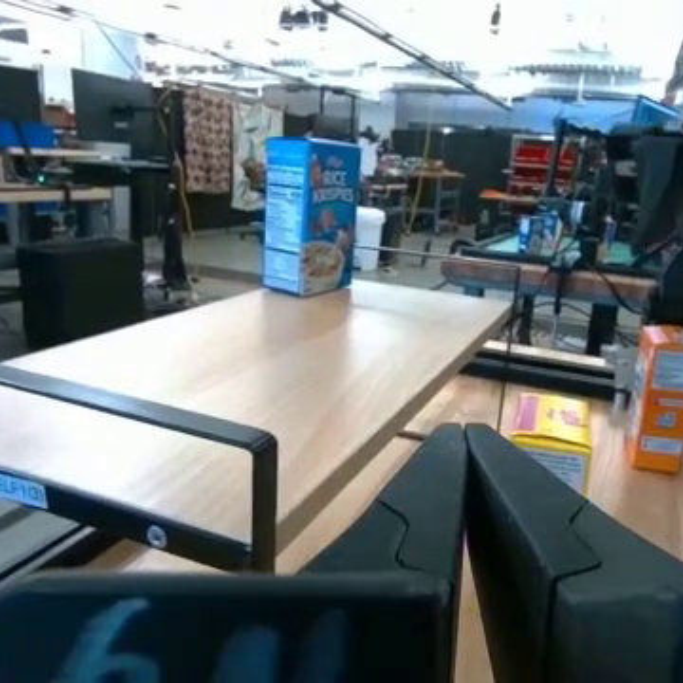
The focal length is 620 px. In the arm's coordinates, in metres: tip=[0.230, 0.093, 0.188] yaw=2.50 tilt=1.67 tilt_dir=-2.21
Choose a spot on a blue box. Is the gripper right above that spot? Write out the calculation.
Blue box: at (312, 215)
Where the gripper would land: below the image
Offset right in the image ~ -0.090 m
Offset up in the image ~ 0.387 m
Image right, in the arm's axes = (cos(yaw), sin(yaw)) = (cos(2.50), sin(2.50)) = (-0.801, 0.598)
Image up, in the arm's axes = (-sin(yaw), cos(yaw)) = (-0.598, -0.801)
Move = offset right * image right + offset up * image up = -0.090 * (-0.801, 0.598) + 0.387 * (-0.598, -0.801) = (-0.159, -0.364) m
Goal = tip + move = (0.230, 0.093) + (-0.159, -0.364) = (0.071, -0.271) m
Distance to move = sqrt((-0.159)**2 + (-0.364)**2) = 0.397 m
Lined up (within 0.02 m)? 0.397 >= 0.02, so no
